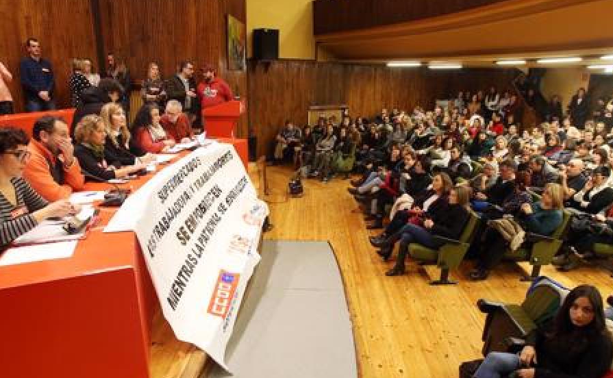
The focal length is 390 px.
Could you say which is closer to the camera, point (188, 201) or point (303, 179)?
point (188, 201)

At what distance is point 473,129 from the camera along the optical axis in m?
8.45

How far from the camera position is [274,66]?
403 inches

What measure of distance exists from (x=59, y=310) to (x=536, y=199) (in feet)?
15.9

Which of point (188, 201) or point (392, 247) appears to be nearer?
point (188, 201)

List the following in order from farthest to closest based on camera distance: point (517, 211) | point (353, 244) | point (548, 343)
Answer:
point (353, 244) > point (517, 211) > point (548, 343)

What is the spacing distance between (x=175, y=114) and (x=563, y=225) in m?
4.33

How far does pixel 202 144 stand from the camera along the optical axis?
162 inches

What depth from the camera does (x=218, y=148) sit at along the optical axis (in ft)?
12.2

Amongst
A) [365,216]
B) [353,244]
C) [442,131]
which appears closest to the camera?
[353,244]

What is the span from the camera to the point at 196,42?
6.82 meters

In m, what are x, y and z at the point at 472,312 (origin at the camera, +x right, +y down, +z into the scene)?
(1.58, 1.18, 3.68)

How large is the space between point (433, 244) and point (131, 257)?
128 inches

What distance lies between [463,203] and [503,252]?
80 centimetres

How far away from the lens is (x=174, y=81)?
584 centimetres

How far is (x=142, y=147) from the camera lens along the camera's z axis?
3947 mm

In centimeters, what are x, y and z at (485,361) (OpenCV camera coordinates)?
(106, 102, 228)

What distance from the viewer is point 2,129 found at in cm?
188

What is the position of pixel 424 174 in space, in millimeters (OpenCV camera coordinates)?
(1578, -187, 5178)

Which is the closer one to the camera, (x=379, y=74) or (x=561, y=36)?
(x=561, y=36)

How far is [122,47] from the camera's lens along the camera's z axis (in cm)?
682

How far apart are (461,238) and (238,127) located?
5.50 m

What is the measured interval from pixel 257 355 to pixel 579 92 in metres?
11.7
